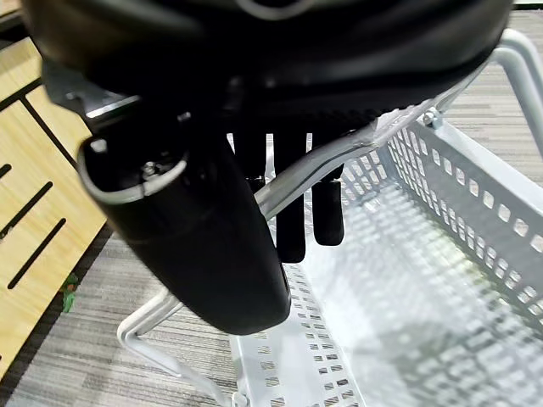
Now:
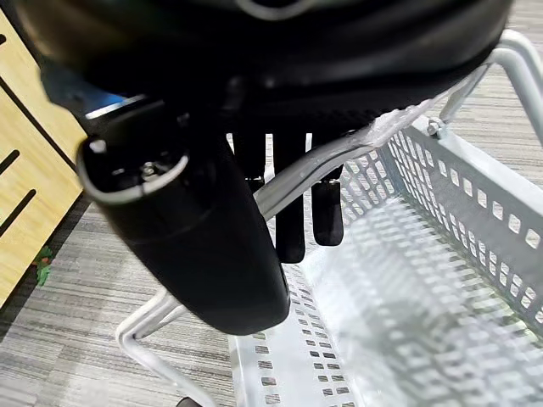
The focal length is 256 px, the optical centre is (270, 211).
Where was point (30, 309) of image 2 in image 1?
[56, 336]
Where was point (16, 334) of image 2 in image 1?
[41, 362]
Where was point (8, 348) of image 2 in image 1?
[33, 376]
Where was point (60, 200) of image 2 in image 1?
[88, 228]
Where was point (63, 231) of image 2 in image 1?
[88, 258]
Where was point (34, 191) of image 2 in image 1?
[64, 219]
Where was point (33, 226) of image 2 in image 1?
[61, 254]
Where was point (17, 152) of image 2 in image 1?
[50, 183]
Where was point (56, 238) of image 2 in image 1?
[82, 265]
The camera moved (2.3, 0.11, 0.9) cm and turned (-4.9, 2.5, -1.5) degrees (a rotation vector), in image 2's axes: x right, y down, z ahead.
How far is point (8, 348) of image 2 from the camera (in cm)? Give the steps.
Match in image 1: (33, 376)
Lens distortion: too large to triangulate
Depth by eye ≈ 61.7 cm
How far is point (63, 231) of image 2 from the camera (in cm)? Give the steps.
Match in image 1: (88, 258)
Lens distortion: small
With the camera's turn undone = (88, 258) rotated by (4.9, -2.5, 1.5) degrees = (72, 232)
Parallax in x = 72 - 63 = 9 px, too small to triangulate
Depth by eye ≈ 79.5 cm
